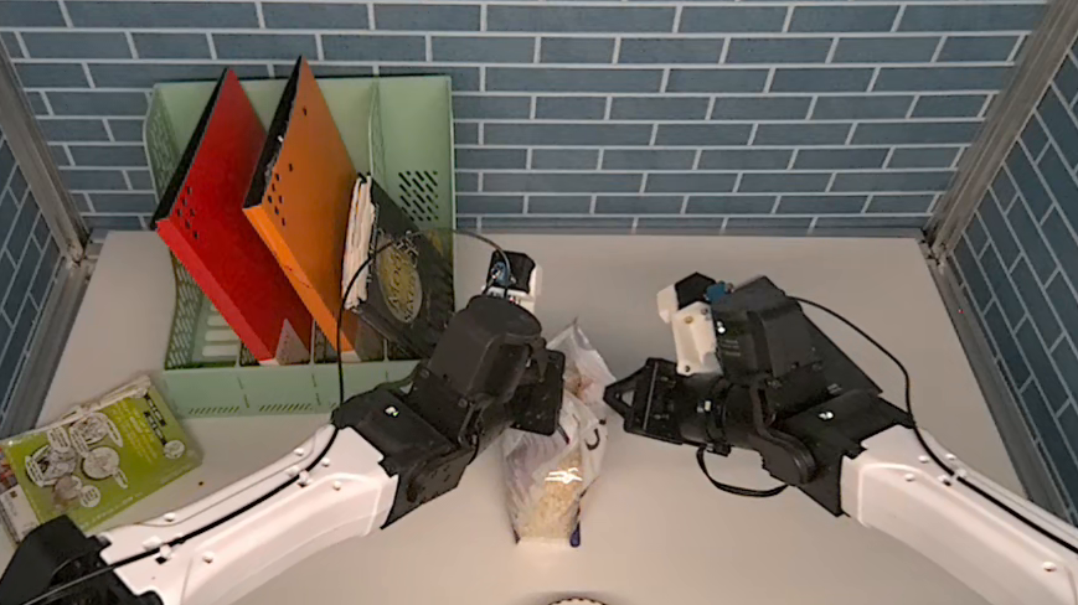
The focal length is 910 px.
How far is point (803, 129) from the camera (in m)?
1.14
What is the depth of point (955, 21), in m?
1.02
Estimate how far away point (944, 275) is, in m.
1.26
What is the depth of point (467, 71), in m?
1.07
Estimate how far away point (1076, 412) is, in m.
1.01
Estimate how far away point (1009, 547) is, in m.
0.51
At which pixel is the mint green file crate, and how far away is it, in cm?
(395, 132), 105.6 cm
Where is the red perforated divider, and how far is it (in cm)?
(200, 208), 86.5 cm
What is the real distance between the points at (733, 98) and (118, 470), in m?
0.82
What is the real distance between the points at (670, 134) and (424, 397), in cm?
63.7
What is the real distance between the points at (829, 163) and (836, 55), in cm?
16.6
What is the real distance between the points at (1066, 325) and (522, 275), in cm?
70.2
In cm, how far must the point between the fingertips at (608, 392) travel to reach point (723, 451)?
14.3
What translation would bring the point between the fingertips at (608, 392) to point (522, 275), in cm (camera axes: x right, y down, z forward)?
-8.8, -10.4, -13.3
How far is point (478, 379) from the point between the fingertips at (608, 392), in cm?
26.5
